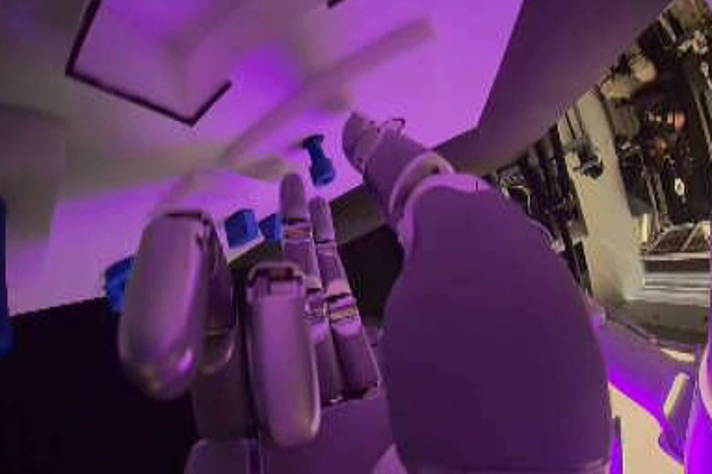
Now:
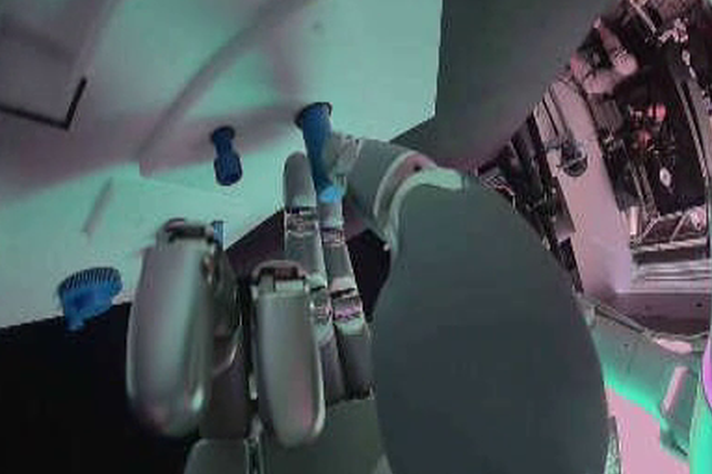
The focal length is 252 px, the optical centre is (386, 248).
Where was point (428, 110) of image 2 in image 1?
[471, 123]
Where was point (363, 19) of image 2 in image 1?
[447, 56]
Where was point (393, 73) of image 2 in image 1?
[455, 96]
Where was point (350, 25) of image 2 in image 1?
[436, 60]
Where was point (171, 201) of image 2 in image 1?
[243, 197]
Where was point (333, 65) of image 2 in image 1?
[414, 90]
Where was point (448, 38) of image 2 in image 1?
[504, 69]
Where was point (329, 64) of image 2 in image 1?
[412, 88]
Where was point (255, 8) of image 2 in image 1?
[373, 42]
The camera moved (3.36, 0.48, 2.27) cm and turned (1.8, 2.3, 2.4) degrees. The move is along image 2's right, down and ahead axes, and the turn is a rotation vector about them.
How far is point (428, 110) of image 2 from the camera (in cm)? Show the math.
Match in image 1: (471, 123)
Lens distortion: too large to triangulate
Depth by eye ≈ 20.9 cm
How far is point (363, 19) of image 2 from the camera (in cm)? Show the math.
Match in image 1: (447, 56)
Lens distortion: too large to triangulate
Depth by eye ≈ 9.4 cm
